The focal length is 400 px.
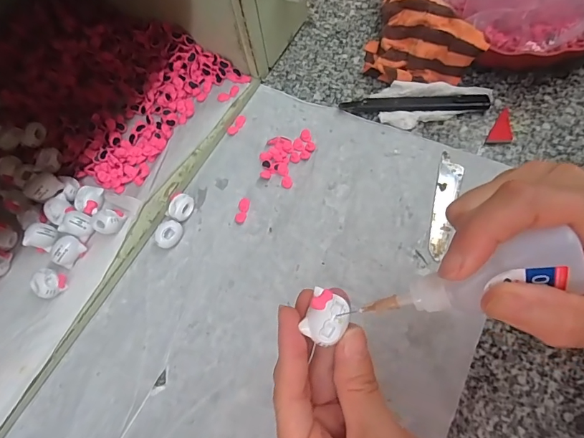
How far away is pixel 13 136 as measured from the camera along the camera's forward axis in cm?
37.9

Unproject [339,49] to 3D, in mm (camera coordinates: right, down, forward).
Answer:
(52, -187, 438)

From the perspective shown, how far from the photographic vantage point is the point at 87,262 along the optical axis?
34.6 centimetres

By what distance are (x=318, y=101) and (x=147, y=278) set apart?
241 mm

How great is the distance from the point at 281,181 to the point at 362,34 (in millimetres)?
203

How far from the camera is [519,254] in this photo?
160 millimetres

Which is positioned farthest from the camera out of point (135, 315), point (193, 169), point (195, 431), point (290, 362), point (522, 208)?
point (193, 169)

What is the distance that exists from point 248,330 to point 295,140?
0.18 m

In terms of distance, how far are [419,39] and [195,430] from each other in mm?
390

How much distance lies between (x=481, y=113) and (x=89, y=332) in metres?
0.41

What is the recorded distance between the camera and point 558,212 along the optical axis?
0.509ft

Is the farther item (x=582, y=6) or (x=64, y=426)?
(x=582, y=6)

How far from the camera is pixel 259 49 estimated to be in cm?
39.3

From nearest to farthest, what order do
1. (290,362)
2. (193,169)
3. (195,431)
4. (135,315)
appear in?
(290,362) → (195,431) → (135,315) → (193,169)

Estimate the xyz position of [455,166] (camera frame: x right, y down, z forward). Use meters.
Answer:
(0.150, -0.048, 0.371)

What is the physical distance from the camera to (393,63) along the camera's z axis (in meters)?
0.40

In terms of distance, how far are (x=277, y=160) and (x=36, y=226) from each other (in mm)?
217

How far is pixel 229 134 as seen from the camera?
15.84 inches

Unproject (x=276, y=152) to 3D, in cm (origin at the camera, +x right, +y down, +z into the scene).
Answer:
(-1.5, -6.5, 38.7)

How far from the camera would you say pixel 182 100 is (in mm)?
393

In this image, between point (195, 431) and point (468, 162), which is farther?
point (468, 162)

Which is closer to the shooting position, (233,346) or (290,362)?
(290,362)

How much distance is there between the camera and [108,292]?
34.7 cm
